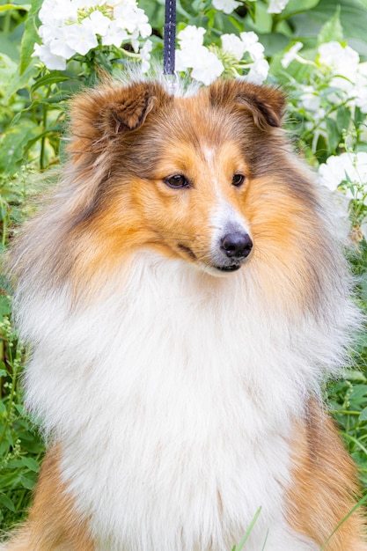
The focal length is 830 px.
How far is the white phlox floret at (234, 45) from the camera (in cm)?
382.8
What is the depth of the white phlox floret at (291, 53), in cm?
431.2
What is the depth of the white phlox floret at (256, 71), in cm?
382.6
